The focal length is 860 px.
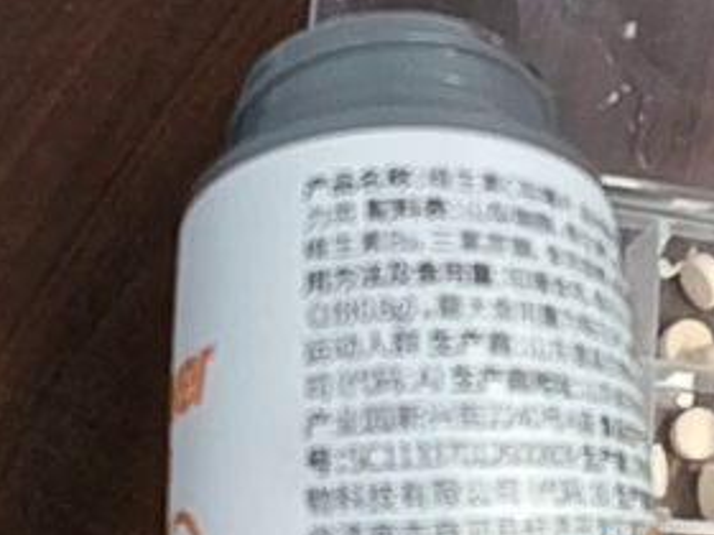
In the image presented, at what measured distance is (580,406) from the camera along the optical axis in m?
0.073

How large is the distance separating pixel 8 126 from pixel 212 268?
137 mm

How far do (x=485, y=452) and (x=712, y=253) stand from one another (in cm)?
12.8

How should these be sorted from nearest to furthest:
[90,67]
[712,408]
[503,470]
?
[503,470] < [712,408] < [90,67]

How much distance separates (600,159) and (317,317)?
119mm

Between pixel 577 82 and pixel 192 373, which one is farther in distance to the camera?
pixel 577 82

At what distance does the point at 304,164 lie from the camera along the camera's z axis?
0.081 metres

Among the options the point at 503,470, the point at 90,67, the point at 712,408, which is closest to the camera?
the point at 503,470

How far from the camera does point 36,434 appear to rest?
17.2cm

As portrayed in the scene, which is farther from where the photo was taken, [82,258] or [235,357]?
[82,258]

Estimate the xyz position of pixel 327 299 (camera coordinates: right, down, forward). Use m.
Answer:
(-0.003, 0.003, 0.075)

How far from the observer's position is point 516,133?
0.083 meters

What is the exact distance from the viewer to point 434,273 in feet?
0.245

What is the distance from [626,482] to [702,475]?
10.2 centimetres

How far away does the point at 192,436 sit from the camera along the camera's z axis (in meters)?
0.079

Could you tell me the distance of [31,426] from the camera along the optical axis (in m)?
0.173

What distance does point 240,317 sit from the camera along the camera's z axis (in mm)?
78

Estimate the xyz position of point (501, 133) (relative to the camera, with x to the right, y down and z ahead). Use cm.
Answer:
(1.4, -1.3, 8.2)

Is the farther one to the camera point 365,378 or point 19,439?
point 19,439

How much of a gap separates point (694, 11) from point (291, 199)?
0.113 metres

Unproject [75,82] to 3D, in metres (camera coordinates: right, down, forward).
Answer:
(-0.069, -0.045, 0.200)

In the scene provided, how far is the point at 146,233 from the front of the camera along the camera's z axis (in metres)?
0.188
